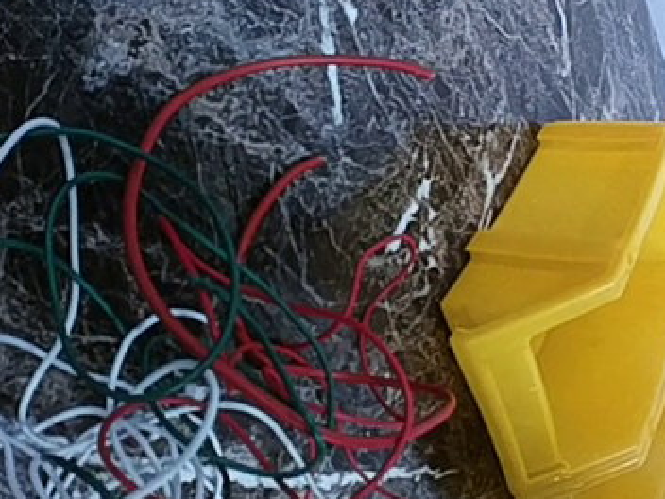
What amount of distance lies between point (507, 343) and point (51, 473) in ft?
0.544

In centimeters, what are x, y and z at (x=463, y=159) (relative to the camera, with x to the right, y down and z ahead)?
(5.9, -3.9, 28.3)

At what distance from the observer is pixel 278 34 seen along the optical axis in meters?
0.195

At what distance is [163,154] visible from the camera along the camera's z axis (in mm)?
168

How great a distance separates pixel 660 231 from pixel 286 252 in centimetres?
25.5

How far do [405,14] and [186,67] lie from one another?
0.110 metres

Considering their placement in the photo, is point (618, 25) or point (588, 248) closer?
point (588, 248)

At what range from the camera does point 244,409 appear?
0.192 meters

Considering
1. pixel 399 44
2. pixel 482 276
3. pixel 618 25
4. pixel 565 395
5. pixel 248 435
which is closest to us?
pixel 248 435

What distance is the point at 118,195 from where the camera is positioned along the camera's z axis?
15.9 centimetres

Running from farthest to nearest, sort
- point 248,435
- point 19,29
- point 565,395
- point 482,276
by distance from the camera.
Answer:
point 565,395 → point 482,276 → point 248,435 → point 19,29

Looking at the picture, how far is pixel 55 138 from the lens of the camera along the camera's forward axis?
14.4 cm

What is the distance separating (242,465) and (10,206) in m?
0.105

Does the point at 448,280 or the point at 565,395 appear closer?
the point at 448,280

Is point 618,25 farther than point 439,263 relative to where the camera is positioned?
Yes

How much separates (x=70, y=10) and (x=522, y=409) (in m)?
0.228

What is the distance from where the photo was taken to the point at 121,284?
162mm

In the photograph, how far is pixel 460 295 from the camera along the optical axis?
0.271 metres

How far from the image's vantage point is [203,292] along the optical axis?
0.182 metres

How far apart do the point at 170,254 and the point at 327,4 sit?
0.337ft

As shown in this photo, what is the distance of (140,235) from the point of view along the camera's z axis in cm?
16.5

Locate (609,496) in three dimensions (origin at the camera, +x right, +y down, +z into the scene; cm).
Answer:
(18.6, 16.5, 38.6)

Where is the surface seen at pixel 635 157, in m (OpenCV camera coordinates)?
(0.145, -0.041, 0.284)
